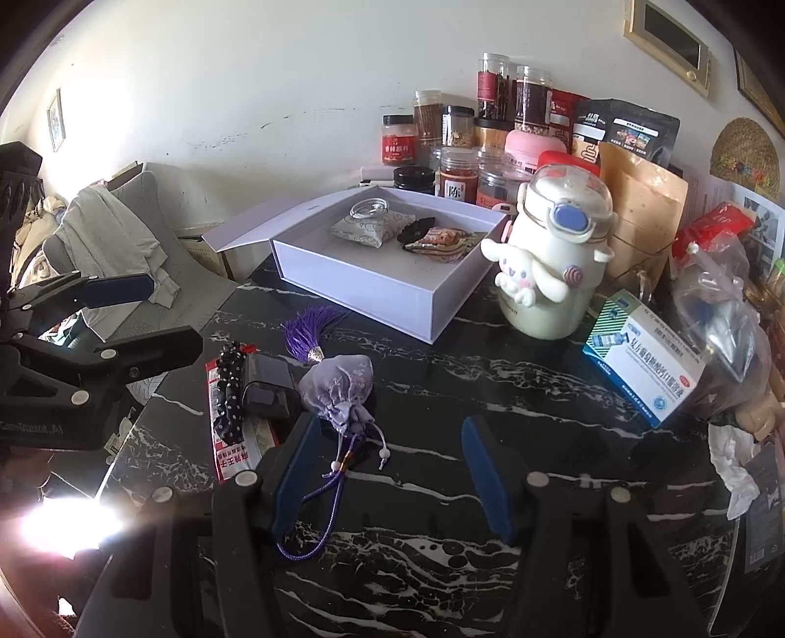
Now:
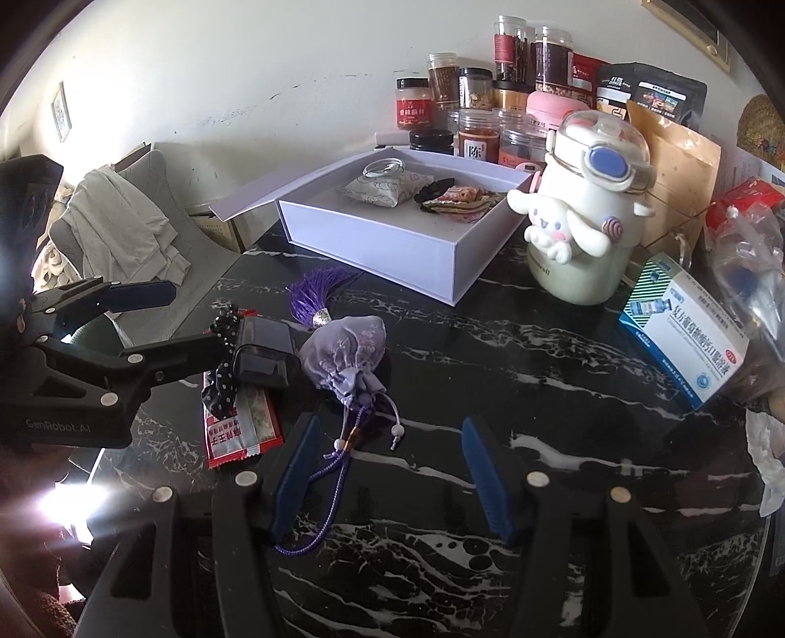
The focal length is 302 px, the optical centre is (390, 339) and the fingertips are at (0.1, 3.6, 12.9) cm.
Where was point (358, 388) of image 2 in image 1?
[351, 419]
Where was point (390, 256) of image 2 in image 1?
[375, 298]
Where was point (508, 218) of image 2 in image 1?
[481, 262]
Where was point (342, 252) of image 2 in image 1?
[331, 292]
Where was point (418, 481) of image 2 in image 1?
[402, 495]
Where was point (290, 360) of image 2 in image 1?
[291, 394]
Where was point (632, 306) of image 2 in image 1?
[594, 339]
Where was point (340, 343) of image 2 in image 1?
[335, 380]
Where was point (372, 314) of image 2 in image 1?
[360, 353]
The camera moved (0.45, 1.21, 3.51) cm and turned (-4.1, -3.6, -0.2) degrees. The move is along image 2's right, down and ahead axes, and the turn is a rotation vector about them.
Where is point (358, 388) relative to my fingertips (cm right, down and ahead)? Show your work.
In image 1: (351, 419)
Lens distortion: small
Without the rotation = (351, 419) rotated by (4.1, 3.6, 0.2) degrees = (370, 396)
Parallax in x = 370 - 358 = 12 px
Pixels from centre = 370 - 390 = -20 px
Depth = (focal length * move right - pixels from centre * move ahead) / parallax = (302 * 0.45 - (-20) * 3.51) / 12 = (135.9 - (-70.2)) / 12 = 206.1 / 12 = 17.2 cm
Right of the camera = (x - centre x) * depth / focal length = (358 - 390) * 17.2 / 302 = -1.8 cm
Down from the camera = (y - centre y) * depth / focal length = (388 - 339) * 17.2 / 302 = 2.8 cm
Offset = (right, down, depth) - fingertips = (-1.8, 2.8, 17.2) - (0.1, 3.6, 12.9) = (-1.9, -0.8, 4.3) cm
Would the fingertips close on that exact spot? no
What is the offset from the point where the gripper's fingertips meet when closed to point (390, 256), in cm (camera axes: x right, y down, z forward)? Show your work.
In image 1: (375, 298)
Lens distortion: too large to triangulate
Estimated depth ≈ 25.7 cm
Right of the camera = (x - centre x) * depth / focal length = (390 - 390) * 25.7 / 302 = 0.0 cm
Down from the camera = (y - centre y) * depth / focal length = (256 - 339) * 25.7 / 302 = -7.1 cm
Offset = (right, down, depth) - fingertips = (0.0, -7.1, 25.7) - (0.1, 3.6, 12.9) = (-0.1, -10.7, 12.8) cm
Would the fingertips close on that exact spot? no
